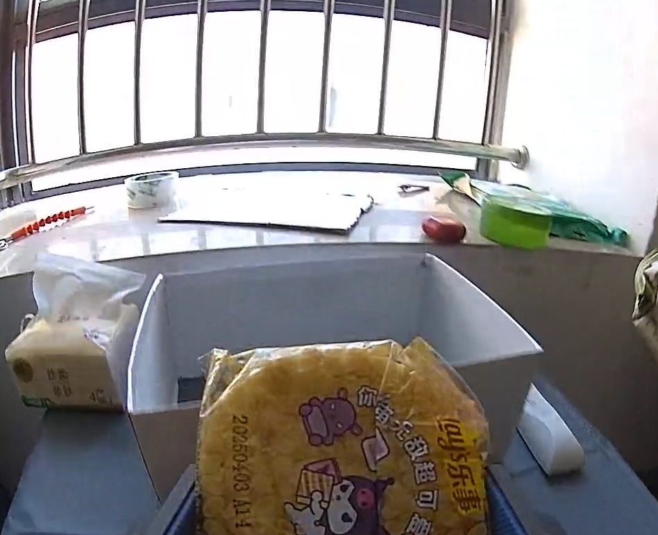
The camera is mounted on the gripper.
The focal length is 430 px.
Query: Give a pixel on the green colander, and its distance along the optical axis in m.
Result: No green colander in view
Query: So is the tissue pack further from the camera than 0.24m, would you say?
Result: Yes
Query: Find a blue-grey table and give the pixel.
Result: <78, 502>
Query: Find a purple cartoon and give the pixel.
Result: <362, 515>
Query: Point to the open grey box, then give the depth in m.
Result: <466, 321>, 0.388m
